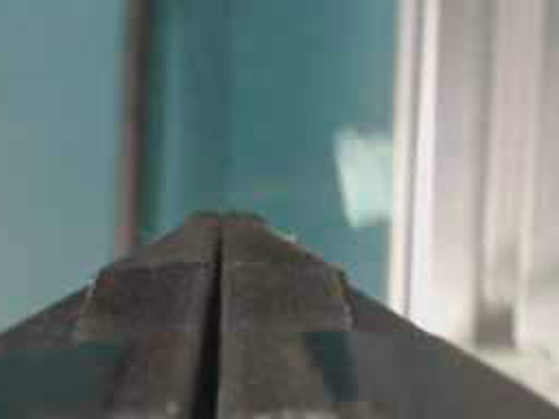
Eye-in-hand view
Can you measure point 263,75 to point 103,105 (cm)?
3.0
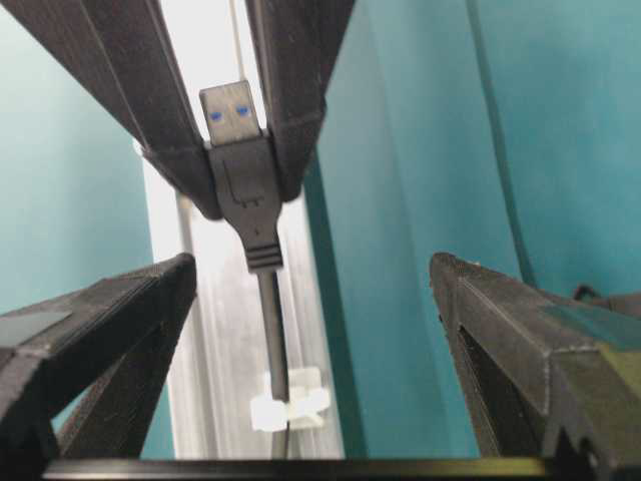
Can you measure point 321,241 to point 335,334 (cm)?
4.0
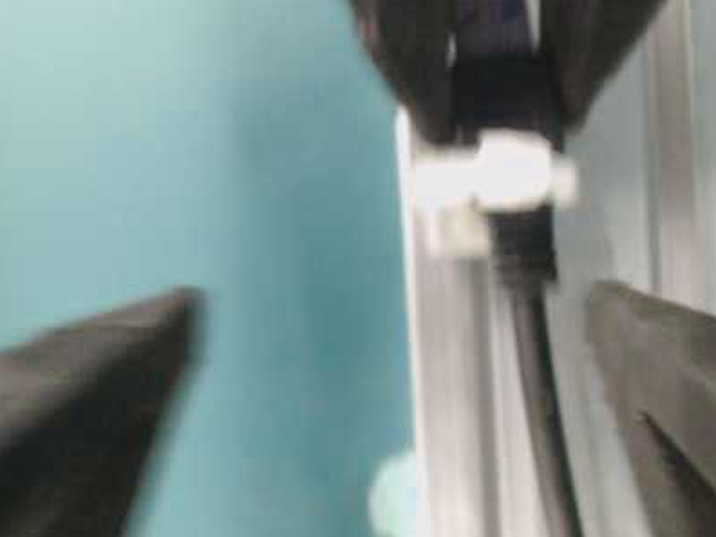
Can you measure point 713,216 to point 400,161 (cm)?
5.9
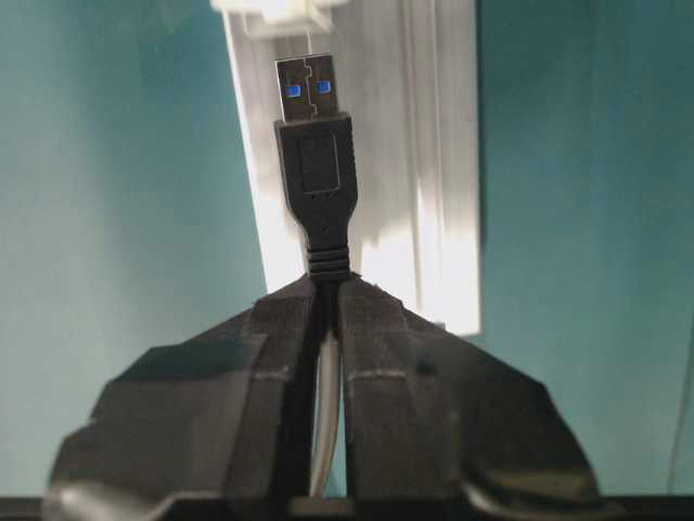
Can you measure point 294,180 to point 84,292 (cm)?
10.0
